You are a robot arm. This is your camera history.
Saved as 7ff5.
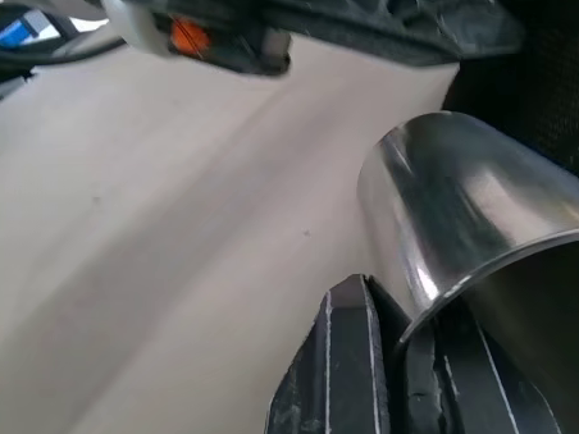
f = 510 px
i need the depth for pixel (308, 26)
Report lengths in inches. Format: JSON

{"value_in": 5.6}

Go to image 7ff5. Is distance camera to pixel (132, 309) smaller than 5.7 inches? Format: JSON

{"value": false}

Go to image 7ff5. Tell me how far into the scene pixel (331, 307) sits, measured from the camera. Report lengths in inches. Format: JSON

{"value_in": 3.0}

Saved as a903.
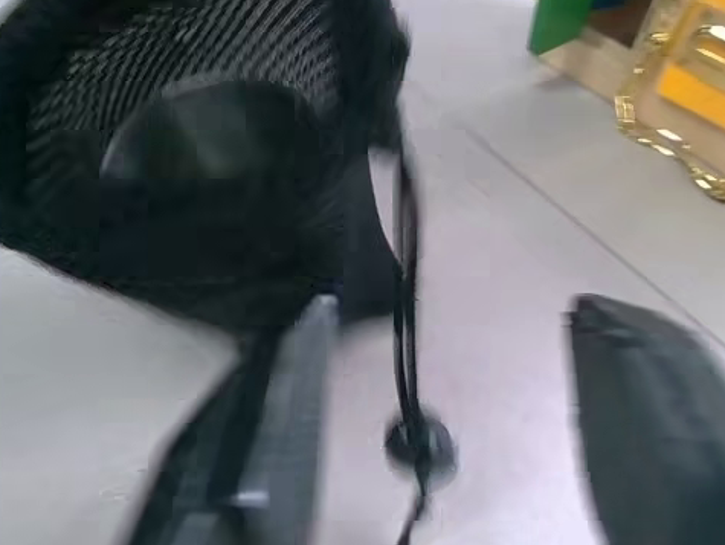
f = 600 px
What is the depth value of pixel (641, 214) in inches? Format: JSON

{"value_in": 11.5}

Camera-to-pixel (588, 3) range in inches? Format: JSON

{"value_in": 13.2}

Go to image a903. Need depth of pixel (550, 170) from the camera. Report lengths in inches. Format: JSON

{"value_in": 12.1}

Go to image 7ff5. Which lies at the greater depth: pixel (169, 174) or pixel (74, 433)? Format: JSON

{"value": "pixel (169, 174)"}

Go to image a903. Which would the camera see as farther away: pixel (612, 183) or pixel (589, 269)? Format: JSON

{"value": "pixel (612, 183)"}

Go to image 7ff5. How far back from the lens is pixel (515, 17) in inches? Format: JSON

{"value_in": 5.3}

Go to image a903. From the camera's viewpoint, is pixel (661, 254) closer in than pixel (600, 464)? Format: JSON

{"value": false}

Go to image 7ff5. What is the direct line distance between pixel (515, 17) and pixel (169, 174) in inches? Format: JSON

{"value_in": 8.6}

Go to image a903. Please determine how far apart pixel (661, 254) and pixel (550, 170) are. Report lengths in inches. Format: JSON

{"value_in": 2.8}

